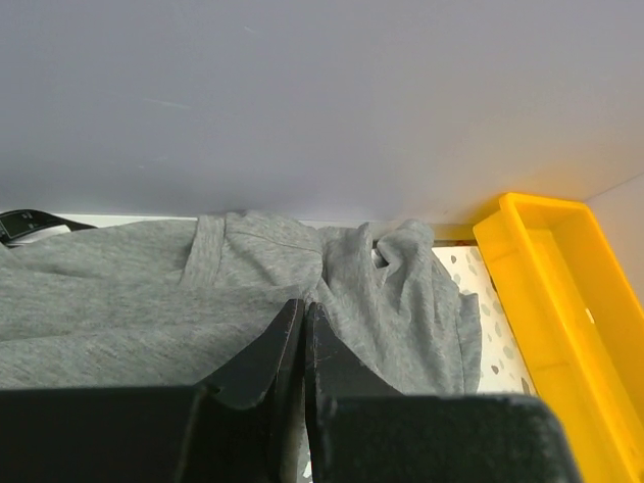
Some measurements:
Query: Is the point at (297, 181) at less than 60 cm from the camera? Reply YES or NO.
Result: YES
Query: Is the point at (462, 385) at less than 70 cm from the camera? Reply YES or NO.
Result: YES
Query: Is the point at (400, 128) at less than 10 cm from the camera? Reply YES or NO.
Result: NO
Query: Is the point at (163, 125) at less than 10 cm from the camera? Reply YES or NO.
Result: NO
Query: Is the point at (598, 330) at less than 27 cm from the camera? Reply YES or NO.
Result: NO
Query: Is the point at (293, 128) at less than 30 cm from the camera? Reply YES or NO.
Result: YES
